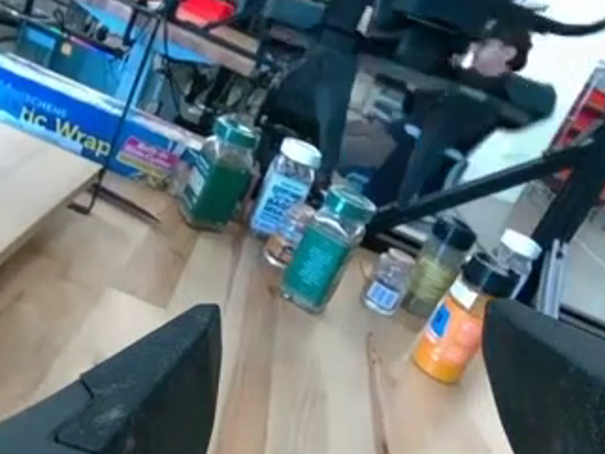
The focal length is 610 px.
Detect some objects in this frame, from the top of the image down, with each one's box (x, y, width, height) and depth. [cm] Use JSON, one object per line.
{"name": "green spice bottle", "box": [281, 188, 96, 125], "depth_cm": 53.9}
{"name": "small glass spice jar", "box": [264, 202, 51, 66], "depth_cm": 61.6}
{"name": "small glass spice jar", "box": [403, 217, 74, 101], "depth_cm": 63.1}
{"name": "clear bottle with white cap", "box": [488, 230, 55, 64], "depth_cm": 70.2}
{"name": "small glass spice jar", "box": [364, 249, 51, 67], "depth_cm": 61.3}

